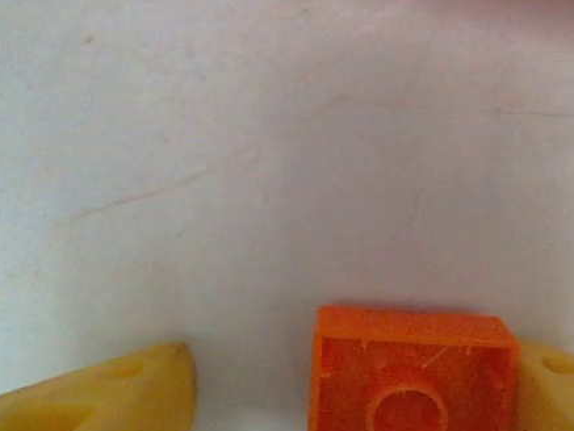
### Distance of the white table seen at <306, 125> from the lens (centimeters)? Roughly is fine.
9cm

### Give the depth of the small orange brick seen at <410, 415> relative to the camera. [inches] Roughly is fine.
3in

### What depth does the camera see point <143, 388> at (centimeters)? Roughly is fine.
8cm

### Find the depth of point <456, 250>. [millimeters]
90mm

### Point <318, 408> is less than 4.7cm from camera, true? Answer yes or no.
no

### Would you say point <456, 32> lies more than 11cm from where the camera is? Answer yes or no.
no

